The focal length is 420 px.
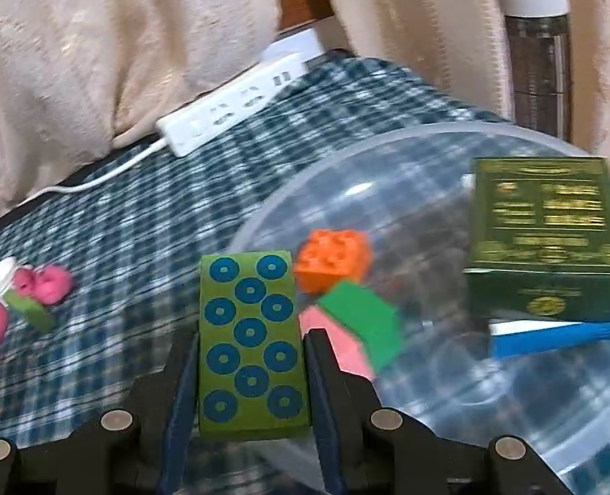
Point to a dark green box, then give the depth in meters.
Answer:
(546, 237), 0.134 meters

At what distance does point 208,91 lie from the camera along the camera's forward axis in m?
0.431

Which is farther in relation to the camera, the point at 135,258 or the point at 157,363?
the point at 135,258

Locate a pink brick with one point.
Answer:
(344,351)

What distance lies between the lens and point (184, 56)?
1.264 feet

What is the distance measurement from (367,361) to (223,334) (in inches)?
2.92

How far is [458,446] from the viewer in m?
0.073

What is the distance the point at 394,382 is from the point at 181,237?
0.209 m

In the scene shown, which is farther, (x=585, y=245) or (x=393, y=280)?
(x=393, y=280)

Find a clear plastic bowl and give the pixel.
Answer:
(573, 399)

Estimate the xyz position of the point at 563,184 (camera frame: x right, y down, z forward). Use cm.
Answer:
(10.7, -2.4, 14.6)

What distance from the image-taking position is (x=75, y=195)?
0.478 m

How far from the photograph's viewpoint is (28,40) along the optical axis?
13.30 inches

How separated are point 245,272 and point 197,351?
3.1cm

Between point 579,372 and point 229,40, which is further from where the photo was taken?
point 229,40

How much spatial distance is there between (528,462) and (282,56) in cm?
48.1

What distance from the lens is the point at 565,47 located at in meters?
0.459

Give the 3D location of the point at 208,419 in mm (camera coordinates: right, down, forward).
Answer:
(-24, 46, 101)

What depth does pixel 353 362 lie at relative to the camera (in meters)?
0.158

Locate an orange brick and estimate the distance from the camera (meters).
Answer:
(333, 261), 0.216 meters

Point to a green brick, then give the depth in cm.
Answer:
(364, 318), 17.1 cm

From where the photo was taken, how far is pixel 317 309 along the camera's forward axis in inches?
7.19
